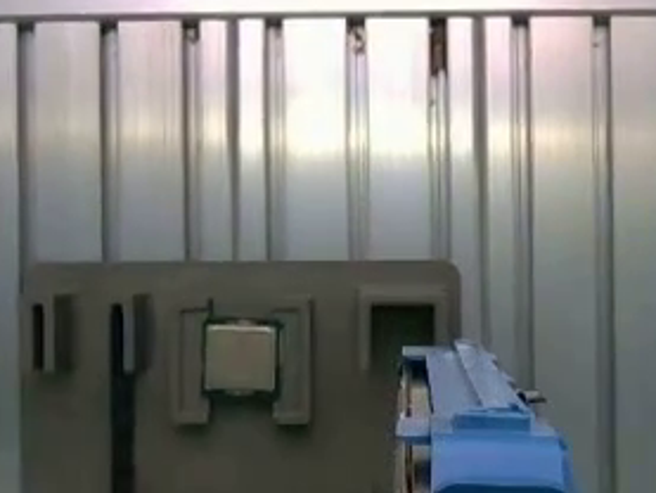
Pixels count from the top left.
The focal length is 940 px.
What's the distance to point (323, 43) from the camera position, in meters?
0.460 meters
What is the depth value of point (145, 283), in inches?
18.0 inches
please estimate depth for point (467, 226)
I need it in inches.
17.9 inches
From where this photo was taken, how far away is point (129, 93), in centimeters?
46.6 centimeters
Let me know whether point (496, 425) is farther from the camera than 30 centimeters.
No
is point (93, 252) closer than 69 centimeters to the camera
Yes
